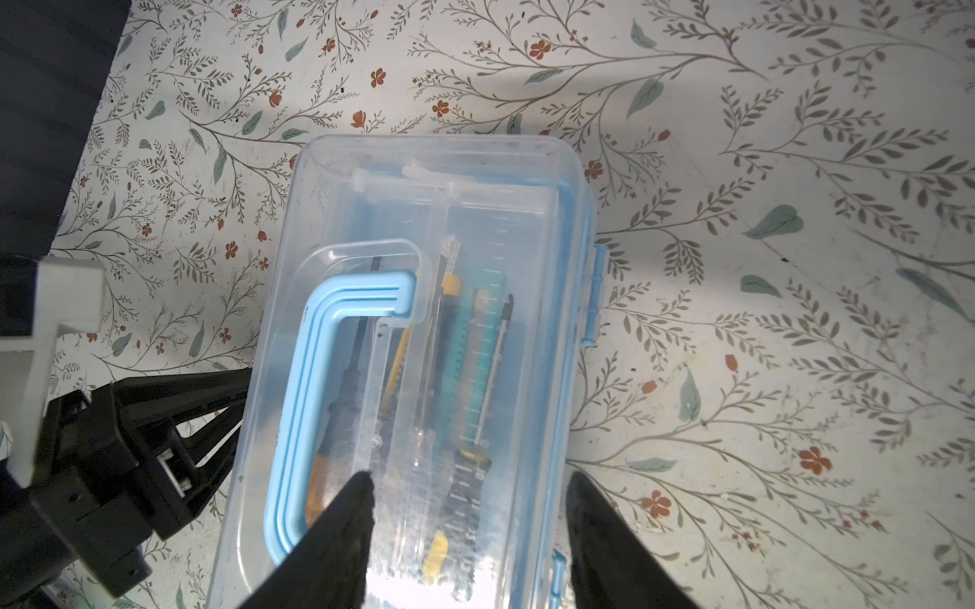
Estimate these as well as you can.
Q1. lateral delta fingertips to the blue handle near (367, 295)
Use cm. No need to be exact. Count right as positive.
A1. -4

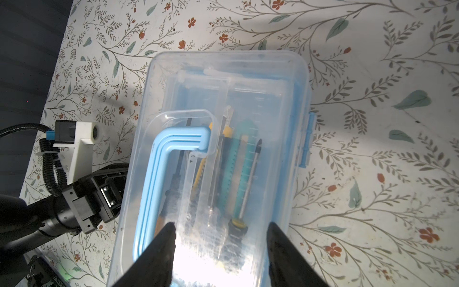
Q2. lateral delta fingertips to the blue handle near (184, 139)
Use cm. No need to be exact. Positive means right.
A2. -3

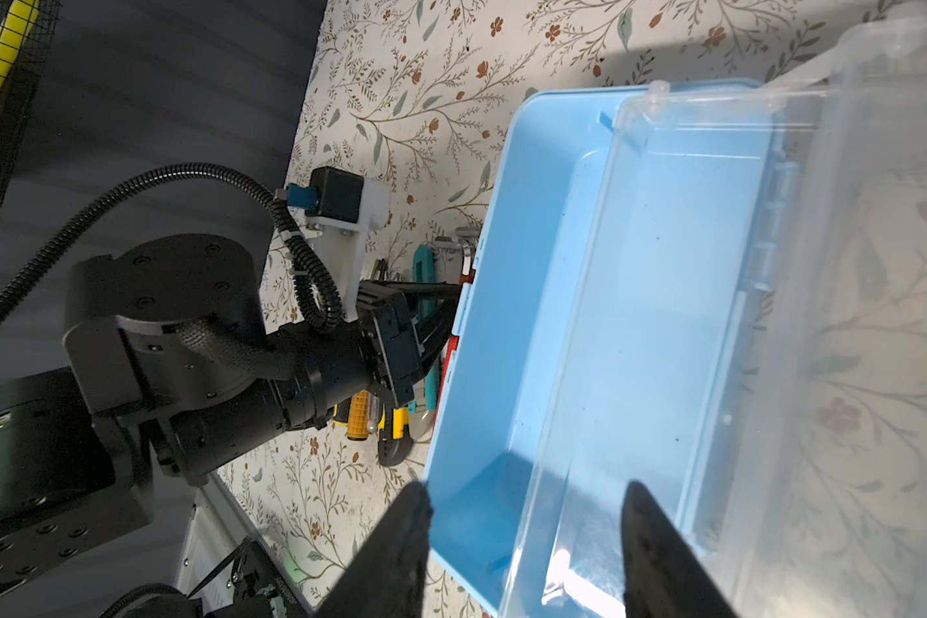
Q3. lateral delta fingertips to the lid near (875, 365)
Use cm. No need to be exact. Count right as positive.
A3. 17

